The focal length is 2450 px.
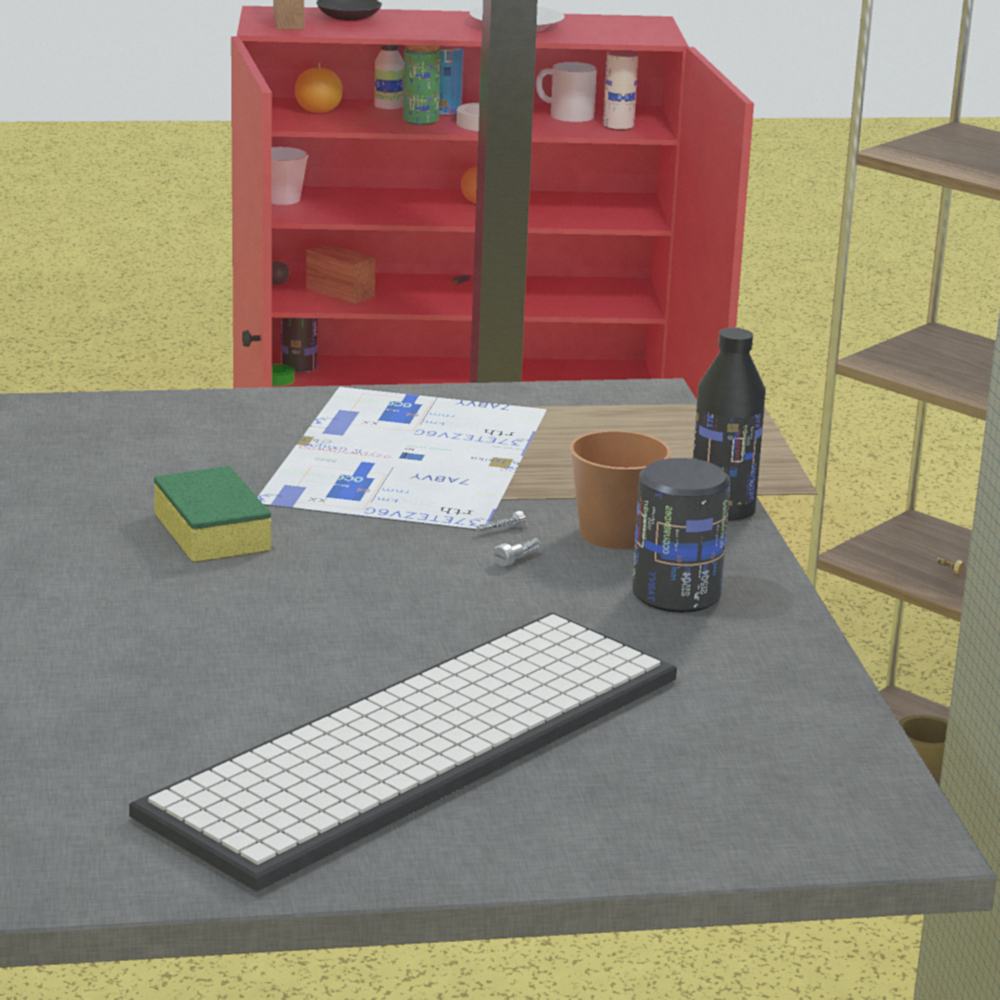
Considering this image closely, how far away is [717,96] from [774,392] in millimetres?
1103

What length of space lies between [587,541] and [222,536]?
317 mm

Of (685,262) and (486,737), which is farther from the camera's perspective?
(685,262)

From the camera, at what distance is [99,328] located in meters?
5.131

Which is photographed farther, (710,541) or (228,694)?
(710,541)

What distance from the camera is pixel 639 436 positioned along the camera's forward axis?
7.043 feet

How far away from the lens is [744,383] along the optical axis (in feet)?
7.000

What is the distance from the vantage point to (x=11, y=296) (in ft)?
17.374

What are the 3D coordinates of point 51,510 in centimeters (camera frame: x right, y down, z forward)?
(-39.3, 0.9, 214.8)

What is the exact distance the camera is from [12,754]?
69.11 inches

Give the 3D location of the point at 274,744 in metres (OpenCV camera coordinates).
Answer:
(-0.161, 0.175, 1.751)

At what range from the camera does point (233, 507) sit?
6.817ft

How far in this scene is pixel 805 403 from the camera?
488.3 centimetres

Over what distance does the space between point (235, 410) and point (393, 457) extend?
191 mm

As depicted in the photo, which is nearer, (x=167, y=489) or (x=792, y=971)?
(x=167, y=489)

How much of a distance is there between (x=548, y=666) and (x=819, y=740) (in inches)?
8.42

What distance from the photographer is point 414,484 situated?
7.304 ft
